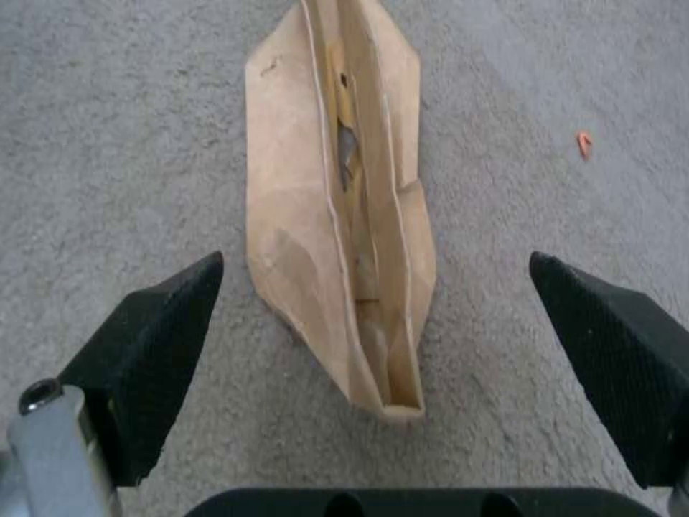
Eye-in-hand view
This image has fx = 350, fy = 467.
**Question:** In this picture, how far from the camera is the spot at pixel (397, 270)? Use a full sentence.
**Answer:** Looking through the camera, the spot at pixel (397, 270) is about 144 mm away.

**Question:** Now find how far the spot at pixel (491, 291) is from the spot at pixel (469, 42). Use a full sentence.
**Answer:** A straight line from the spot at pixel (469, 42) to the spot at pixel (491, 291) would be 140 mm long.

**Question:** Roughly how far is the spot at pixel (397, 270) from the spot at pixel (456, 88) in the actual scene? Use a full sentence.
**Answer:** The spot at pixel (456, 88) lies at a distance from the spot at pixel (397, 270) of about 132 mm.

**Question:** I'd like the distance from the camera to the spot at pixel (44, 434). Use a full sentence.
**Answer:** In camera coordinates, the spot at pixel (44, 434) has a depth of 60 mm.

